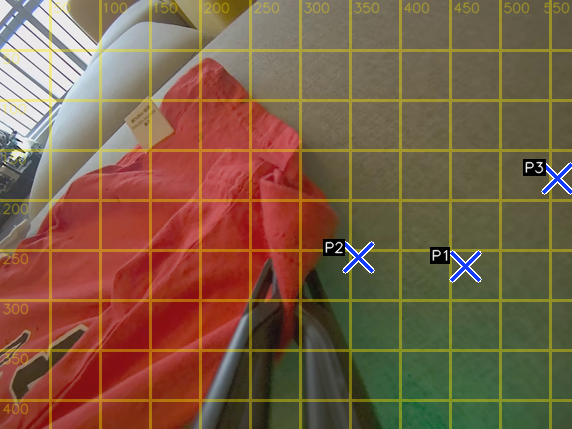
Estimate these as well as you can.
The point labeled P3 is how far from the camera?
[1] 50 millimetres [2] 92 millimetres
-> 2
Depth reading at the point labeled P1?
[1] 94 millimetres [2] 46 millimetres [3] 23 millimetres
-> 1
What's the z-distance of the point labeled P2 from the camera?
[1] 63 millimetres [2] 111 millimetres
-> 2
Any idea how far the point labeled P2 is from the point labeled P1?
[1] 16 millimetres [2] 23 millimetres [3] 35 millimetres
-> 3
